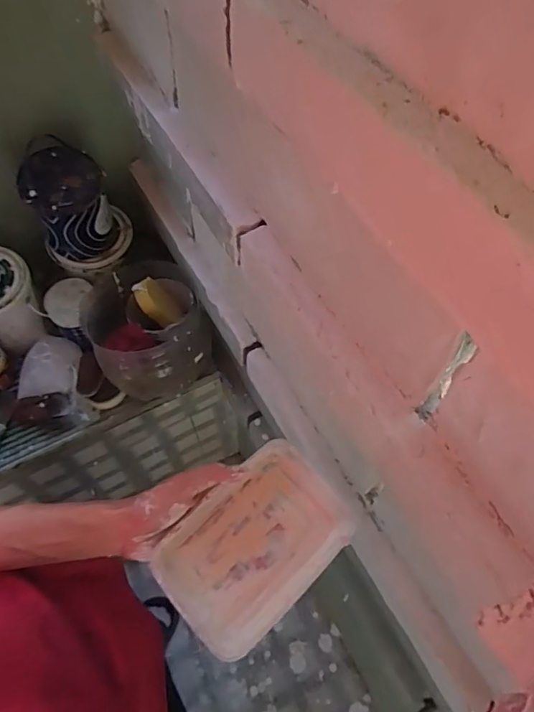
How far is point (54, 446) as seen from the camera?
1.041 meters

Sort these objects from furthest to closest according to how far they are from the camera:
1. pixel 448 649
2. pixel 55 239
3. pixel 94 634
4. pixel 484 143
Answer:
1. pixel 55 239
2. pixel 448 649
3. pixel 94 634
4. pixel 484 143

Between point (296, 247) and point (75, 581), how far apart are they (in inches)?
17.10

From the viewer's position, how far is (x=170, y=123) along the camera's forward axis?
0.779 metres

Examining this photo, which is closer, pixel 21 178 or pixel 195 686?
pixel 21 178

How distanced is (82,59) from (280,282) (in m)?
0.630

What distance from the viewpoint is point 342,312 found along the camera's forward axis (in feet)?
1.913

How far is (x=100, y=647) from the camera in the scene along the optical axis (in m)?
0.444

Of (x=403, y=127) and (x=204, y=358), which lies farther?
(x=204, y=358)

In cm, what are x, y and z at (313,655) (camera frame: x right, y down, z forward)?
(12.1, 78.2, 130.7)

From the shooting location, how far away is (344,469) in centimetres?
76.1

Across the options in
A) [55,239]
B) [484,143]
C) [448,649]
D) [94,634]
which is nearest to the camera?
[484,143]

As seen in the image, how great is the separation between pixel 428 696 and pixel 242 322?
70.5 cm

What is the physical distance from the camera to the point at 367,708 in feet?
4.111

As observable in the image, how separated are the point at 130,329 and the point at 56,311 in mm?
156

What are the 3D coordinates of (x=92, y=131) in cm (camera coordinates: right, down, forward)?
(-34.6, -44.4, 99.1)

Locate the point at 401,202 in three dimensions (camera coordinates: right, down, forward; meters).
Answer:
(0.089, -0.101, 0.330)

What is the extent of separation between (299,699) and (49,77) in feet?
4.944

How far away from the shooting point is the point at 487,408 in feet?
1.351

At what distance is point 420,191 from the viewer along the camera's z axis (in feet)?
1.026

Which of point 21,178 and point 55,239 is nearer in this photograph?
point 21,178

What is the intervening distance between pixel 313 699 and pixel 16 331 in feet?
3.751

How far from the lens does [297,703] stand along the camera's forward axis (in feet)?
4.132
